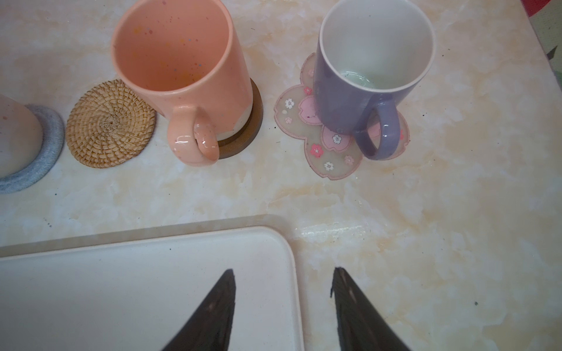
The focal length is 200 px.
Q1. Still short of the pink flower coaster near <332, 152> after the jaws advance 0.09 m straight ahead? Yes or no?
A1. Yes

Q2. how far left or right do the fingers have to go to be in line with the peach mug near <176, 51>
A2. Left 0.103 m

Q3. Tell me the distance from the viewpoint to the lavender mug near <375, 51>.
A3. 0.197 m

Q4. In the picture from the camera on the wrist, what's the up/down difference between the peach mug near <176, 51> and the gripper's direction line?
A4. Up 0.098 m

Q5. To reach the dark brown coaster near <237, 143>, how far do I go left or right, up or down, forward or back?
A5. Left 0.051 m, up 0.015 m, forward 0.146 m

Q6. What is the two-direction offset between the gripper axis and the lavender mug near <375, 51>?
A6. Right 0.092 m, up 0.099 m

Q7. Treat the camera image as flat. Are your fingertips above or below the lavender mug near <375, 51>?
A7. Below

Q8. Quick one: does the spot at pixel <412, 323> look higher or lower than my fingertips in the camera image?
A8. Lower

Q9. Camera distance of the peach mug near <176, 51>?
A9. 0.189 m

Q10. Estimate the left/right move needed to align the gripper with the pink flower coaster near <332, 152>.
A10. Right 0.056 m

